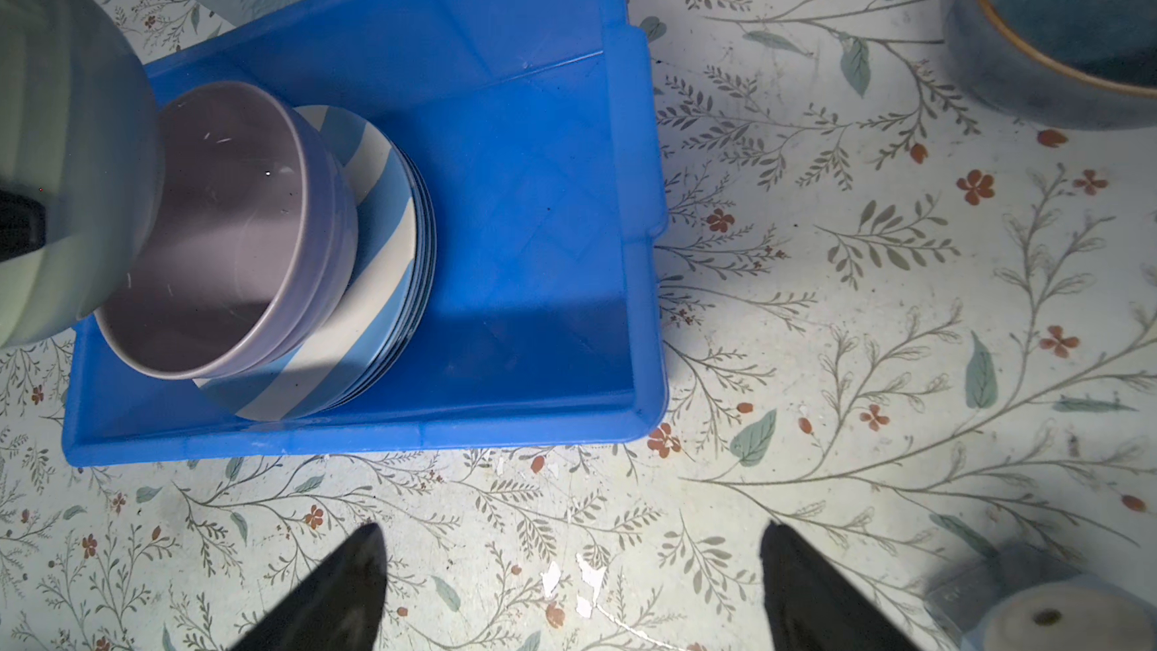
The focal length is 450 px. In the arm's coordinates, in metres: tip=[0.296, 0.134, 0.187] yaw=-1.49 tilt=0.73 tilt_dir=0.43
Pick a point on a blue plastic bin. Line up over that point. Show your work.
Blue plastic bin: pixel (482, 47)
Going straight down, the gripper lands at: (662, 452)
Gap right in the image ≈ -0.099 m
Gap up in the image ≈ 0.241 m
Image right, in the arm's axes = (cos(yaw), sin(yaw)) = (cos(-1.49), sin(-1.49)) = (0.081, -0.997)
Image up, in the arm's axes = (-sin(yaw), cos(yaw)) = (0.997, 0.081)
Move = gap right · image right + gap up · image up = -0.099 · (0.081, -0.997) + 0.241 · (0.997, 0.081) = (0.232, 0.118) m
Target = tip + move = (0.296, 0.134) + (0.232, 0.118) = (0.528, 0.252) m
Length of the move = √(0.232² + 0.118²) = 0.260 m
Lined up to begin with (within 0.02 m)? 0.260 ≥ 0.02, so no
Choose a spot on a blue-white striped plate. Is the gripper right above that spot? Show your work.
Blue-white striped plate: pixel (311, 378)
Going straight down, the gripper lands at: (662, 452)
Gap right in the image ≈ -0.212 m
Gap up in the image ≈ 0.042 m
Image right, in the arm's axes = (cos(yaw), sin(yaw)) = (cos(-1.49), sin(-1.49)) = (0.081, -0.997)
Image up, in the arm's axes = (-sin(yaw), cos(yaw)) = (0.997, 0.081)
Move = gap right · image right + gap up · image up = -0.212 · (0.081, -0.997) + 0.042 · (0.997, 0.081) = (0.025, 0.215) m
Target = tip + move = (0.296, 0.134) + (0.025, 0.215) = (0.321, 0.349) m
Length of the move = √(0.025² + 0.215²) = 0.216 m
Lined up (within 0.02 m)? 0.216 ≥ 0.02, so no
